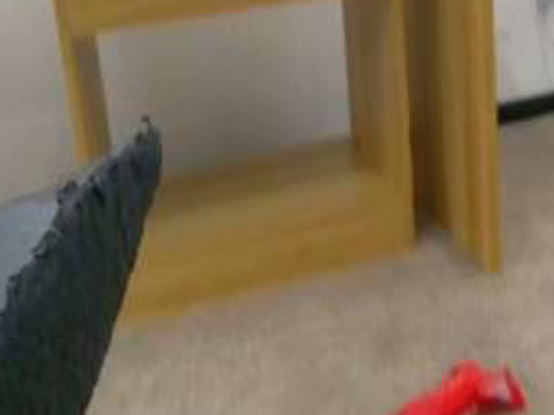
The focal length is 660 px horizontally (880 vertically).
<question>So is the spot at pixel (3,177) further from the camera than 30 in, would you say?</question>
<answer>Yes.</answer>
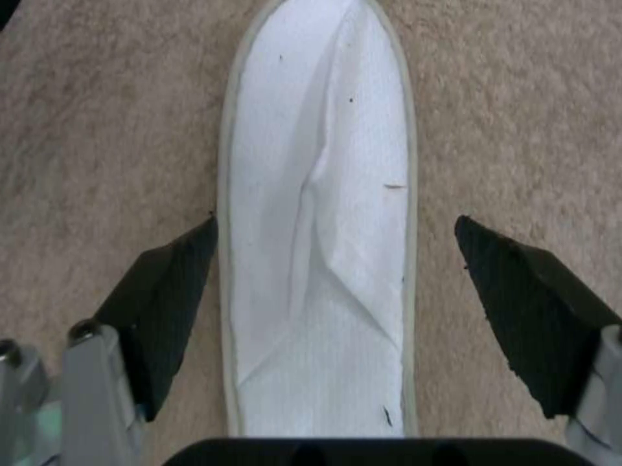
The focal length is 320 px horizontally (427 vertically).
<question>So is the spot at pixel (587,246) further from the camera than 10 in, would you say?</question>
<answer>No.</answer>
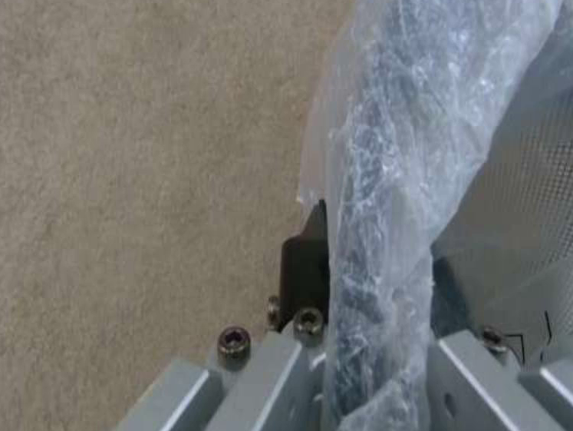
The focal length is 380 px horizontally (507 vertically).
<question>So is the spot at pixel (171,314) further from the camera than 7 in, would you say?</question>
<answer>Yes.</answer>
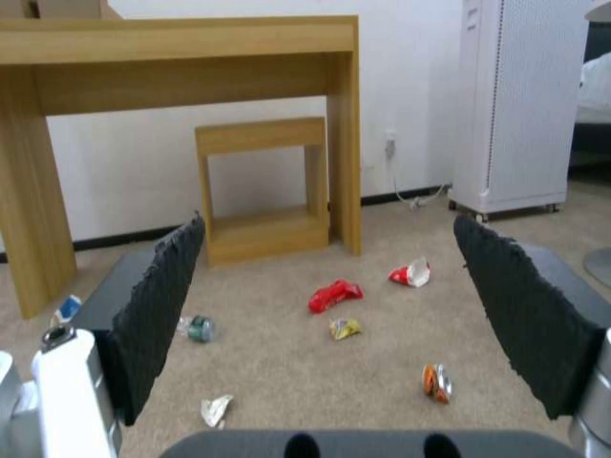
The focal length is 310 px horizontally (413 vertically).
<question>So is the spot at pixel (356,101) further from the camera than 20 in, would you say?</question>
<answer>Yes.</answer>
